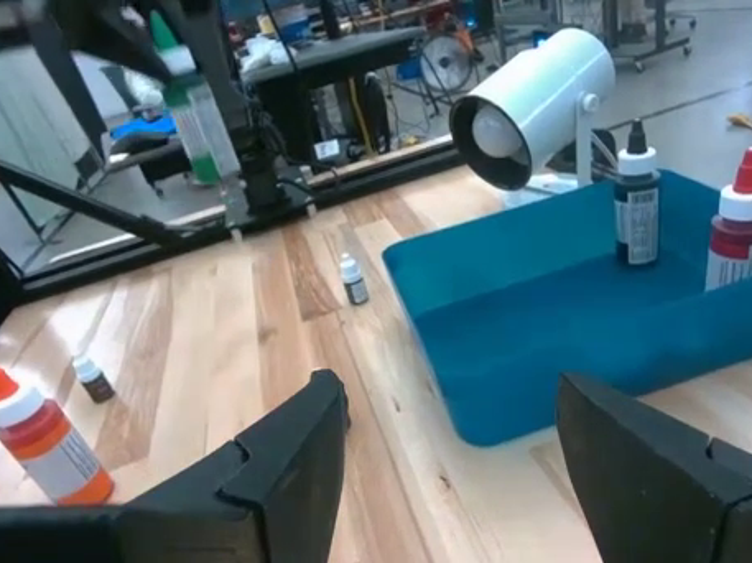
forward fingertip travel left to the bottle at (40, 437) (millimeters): 172
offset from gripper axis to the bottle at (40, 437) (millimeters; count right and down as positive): -229, 133
